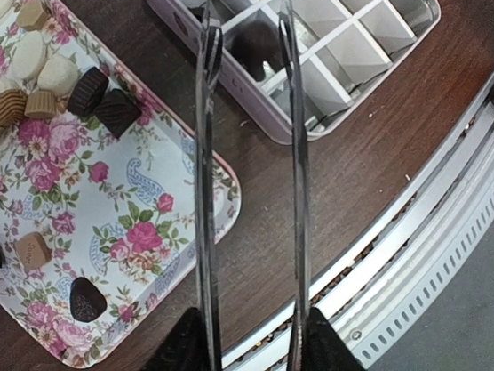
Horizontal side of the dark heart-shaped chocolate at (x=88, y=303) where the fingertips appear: right
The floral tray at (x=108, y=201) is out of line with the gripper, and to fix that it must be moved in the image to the right.
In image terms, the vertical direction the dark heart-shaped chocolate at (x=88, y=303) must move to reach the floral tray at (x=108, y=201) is up.
